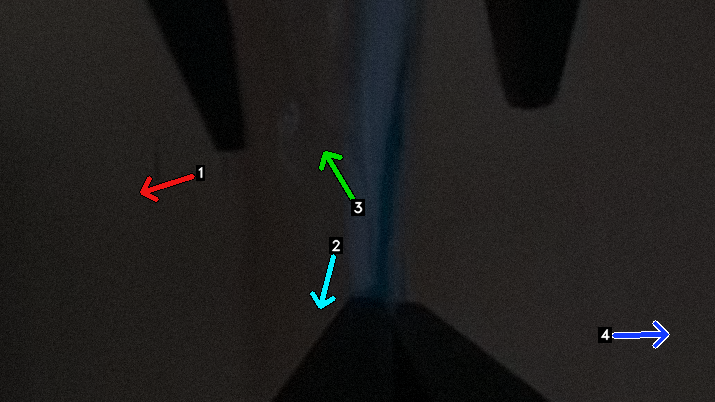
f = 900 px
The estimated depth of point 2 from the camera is 20.5 cm.
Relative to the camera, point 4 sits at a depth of 20.0 cm.
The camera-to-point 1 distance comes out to 21.7 cm.
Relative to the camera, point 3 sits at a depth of 21.8 cm.
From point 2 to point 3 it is 3.8 cm.
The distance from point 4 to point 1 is 12.5 cm.
